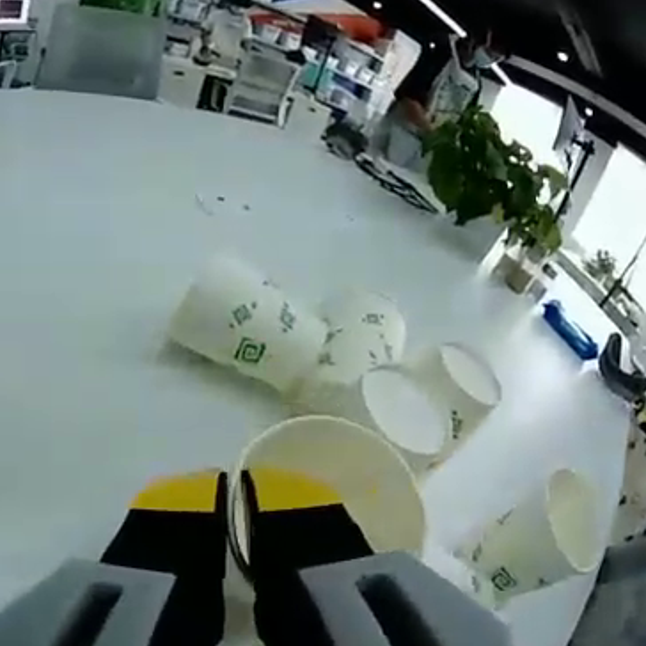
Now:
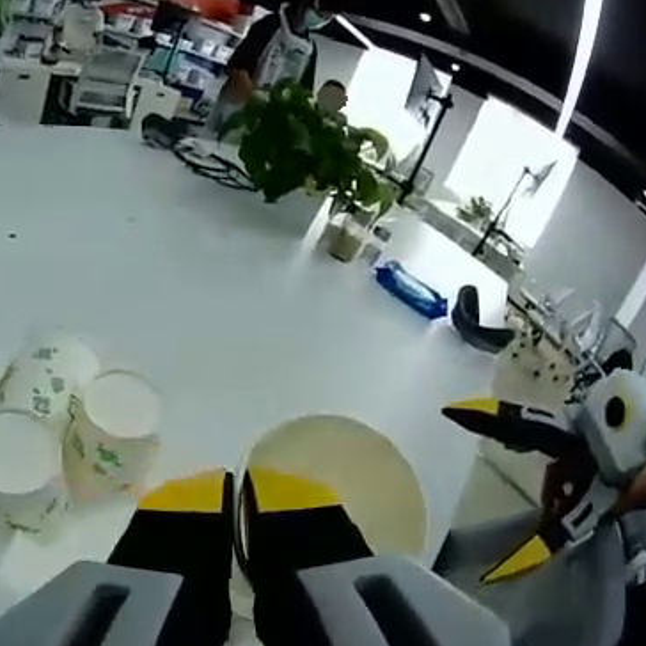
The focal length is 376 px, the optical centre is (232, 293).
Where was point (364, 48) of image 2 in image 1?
[502, 84]
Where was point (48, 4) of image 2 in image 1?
[194, 7]
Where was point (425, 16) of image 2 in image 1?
[562, 56]
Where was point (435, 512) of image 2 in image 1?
[598, 526]
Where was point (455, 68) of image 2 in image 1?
[588, 112]
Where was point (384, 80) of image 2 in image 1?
[520, 119]
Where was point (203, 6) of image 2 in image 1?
[346, 25]
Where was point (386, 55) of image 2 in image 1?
[520, 92]
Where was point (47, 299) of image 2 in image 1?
[300, 275]
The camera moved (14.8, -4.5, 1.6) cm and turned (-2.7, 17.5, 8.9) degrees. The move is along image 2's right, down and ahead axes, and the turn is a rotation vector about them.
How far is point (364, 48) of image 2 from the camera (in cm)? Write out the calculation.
In image 1: (502, 84)
Lens distortion: too large to triangulate
Depth by eye ~ 497.0 cm
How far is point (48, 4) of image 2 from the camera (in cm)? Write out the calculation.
In image 1: (194, 7)
Lens distortion: too large to triangulate
Depth by eye ~ 324.1 cm
